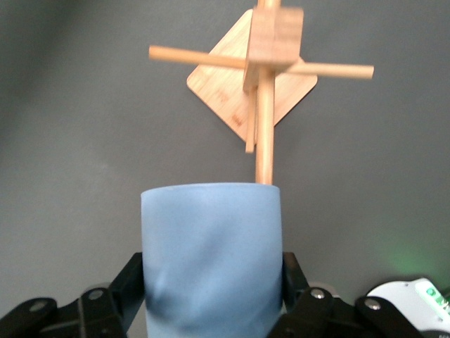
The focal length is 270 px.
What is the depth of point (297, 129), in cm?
48.0
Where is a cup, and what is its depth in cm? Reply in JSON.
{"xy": [213, 246], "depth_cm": 11.6}
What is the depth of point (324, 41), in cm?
44.5
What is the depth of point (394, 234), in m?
0.520
